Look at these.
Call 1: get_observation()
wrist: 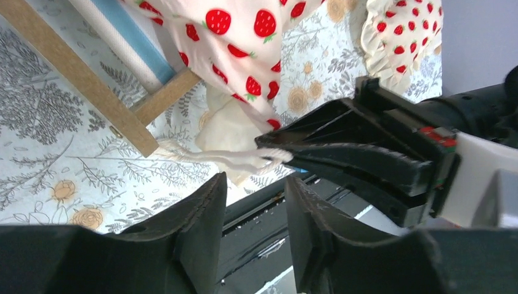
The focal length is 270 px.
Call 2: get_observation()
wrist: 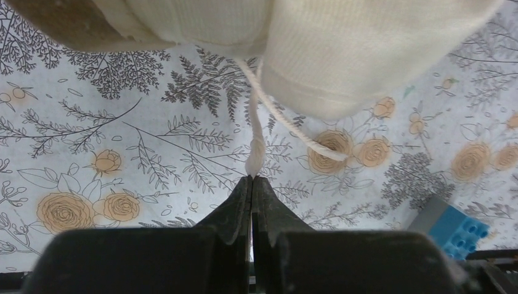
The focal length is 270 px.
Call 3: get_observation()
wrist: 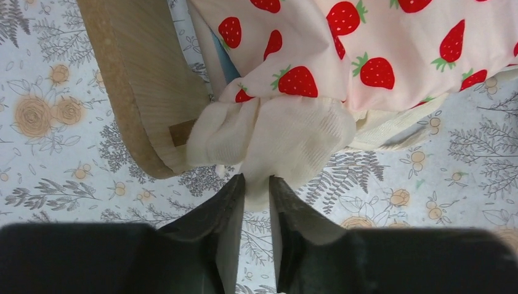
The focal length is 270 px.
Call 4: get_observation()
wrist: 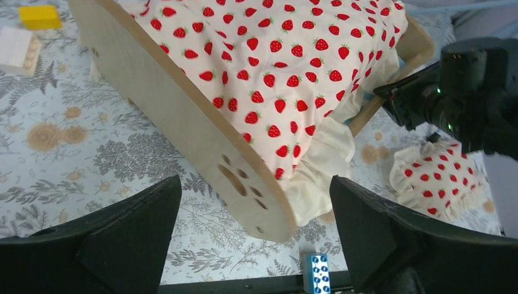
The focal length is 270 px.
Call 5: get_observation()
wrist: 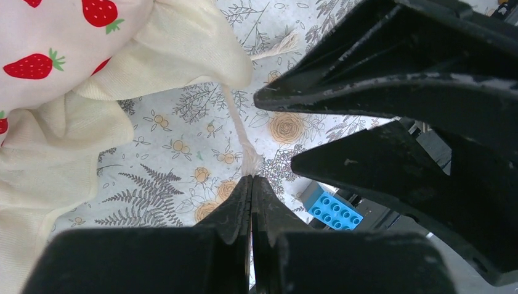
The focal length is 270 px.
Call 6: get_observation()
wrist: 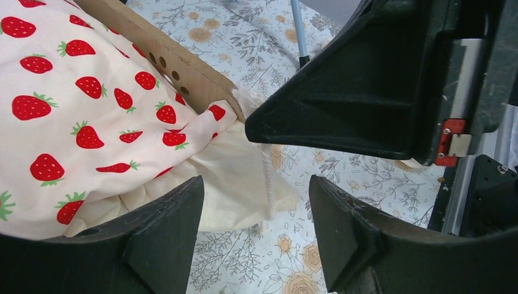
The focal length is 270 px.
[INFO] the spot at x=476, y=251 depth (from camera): 0.039 metres
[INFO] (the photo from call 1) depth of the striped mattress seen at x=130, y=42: 0.189 metres
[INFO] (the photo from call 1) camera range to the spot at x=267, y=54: 0.184 metres
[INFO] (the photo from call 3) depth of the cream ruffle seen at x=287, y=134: 0.126 metres
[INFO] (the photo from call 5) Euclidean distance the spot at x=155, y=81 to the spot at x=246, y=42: 0.129 metres
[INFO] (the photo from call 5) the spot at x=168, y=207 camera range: 0.327 metres
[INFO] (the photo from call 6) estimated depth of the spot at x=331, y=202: 0.104 metres
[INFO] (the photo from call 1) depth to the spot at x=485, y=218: 0.132 metres
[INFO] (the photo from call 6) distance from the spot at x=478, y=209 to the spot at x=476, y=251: 0.443 metres
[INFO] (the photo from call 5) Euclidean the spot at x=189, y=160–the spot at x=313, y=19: 0.210 metres
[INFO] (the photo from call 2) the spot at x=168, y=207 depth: 0.216 metres
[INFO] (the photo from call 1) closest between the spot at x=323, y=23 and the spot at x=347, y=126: The spot at x=347, y=126
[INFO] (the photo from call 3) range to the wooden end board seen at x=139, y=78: 0.128 metres
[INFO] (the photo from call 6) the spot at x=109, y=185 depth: 0.148 metres
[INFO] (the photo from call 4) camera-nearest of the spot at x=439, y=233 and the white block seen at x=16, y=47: The spot at x=439, y=233
